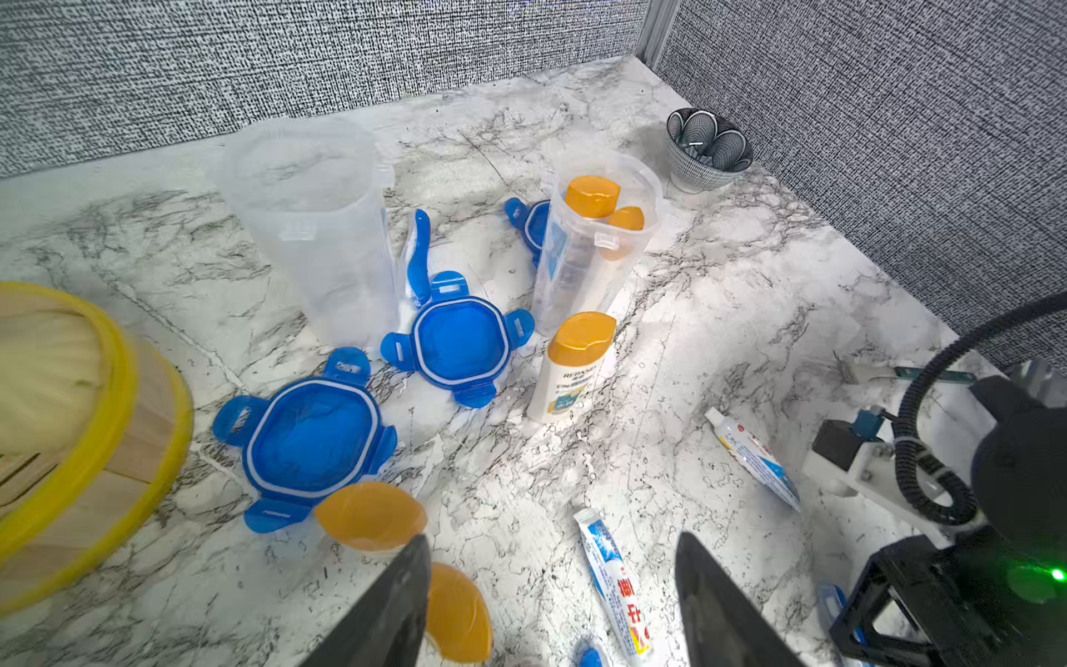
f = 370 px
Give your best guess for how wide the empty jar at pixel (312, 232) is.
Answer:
Around 75 millimeters
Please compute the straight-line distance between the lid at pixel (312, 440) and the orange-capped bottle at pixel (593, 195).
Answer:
Around 255 millimeters
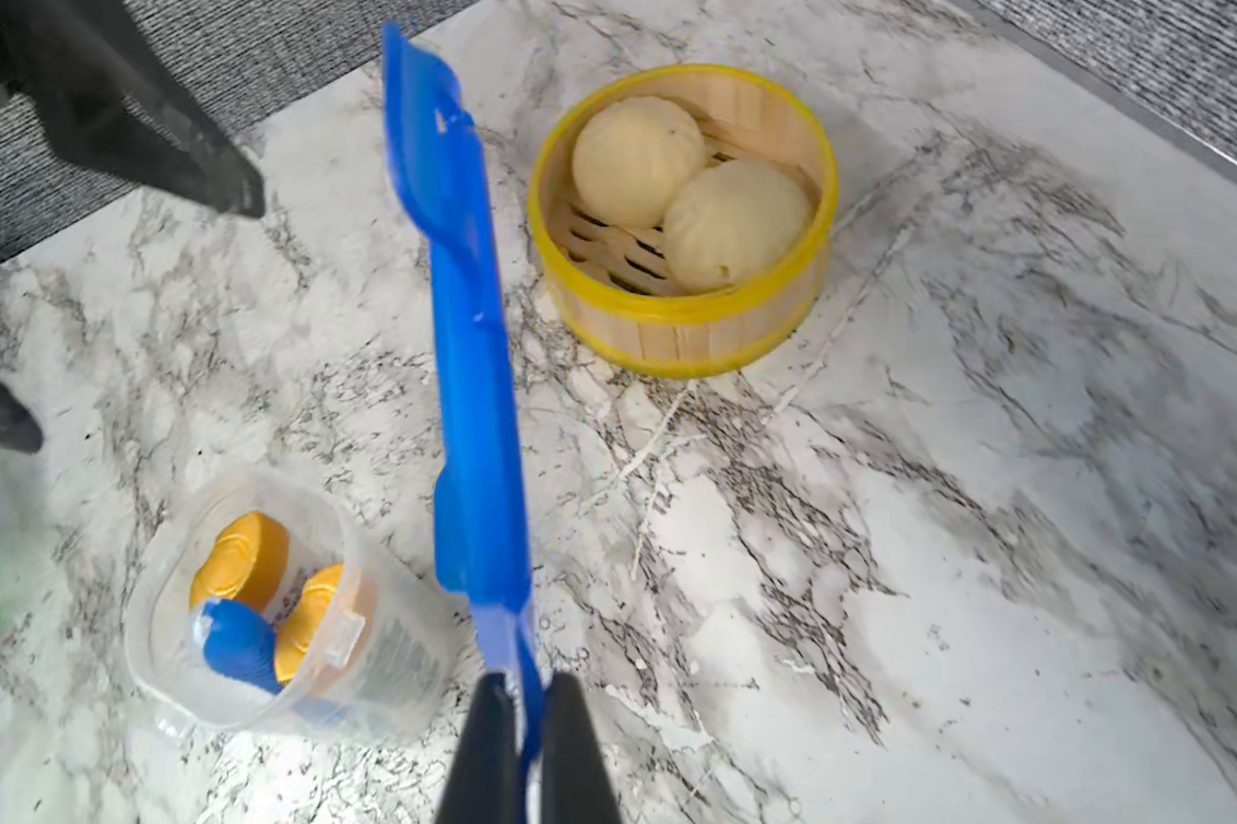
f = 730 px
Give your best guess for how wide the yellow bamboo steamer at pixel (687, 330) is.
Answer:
Around 158 millimeters
